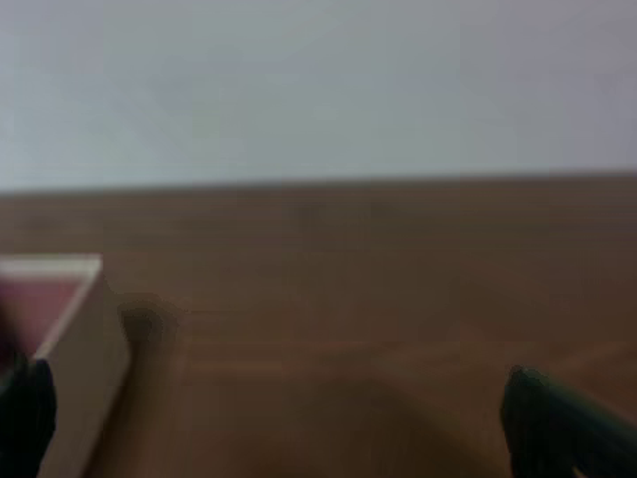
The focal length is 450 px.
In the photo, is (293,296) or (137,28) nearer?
(293,296)

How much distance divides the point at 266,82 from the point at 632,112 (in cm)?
45.1

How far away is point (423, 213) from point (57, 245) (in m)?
0.410

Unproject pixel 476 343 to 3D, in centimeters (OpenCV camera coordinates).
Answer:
(11.7, 7.8, 35.0)

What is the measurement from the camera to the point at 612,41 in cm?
54.1

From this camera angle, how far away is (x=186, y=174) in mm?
605

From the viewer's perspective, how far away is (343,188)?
58.8 centimetres

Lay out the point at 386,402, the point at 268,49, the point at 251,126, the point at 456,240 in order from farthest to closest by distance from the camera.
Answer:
the point at 251,126, the point at 268,49, the point at 456,240, the point at 386,402

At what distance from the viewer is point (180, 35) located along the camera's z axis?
0.510 meters

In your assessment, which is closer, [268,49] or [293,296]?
[293,296]

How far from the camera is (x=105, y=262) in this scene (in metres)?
0.442

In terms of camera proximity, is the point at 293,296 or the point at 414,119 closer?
the point at 293,296

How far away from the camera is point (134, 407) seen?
11.56 inches

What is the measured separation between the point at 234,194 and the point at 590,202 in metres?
0.423

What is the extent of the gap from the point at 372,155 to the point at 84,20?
15.17 inches

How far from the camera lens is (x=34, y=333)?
30.7cm

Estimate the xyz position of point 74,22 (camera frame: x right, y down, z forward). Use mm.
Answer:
(-283, -251, 495)

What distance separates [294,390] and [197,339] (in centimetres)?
9.3

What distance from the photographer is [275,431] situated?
0.282 metres

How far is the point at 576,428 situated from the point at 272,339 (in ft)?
0.952

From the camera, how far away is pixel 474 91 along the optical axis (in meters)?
0.563

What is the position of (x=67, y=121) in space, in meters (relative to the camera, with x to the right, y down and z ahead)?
(-0.326, -0.152, 0.557)

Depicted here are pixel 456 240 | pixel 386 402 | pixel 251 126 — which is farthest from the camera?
pixel 251 126
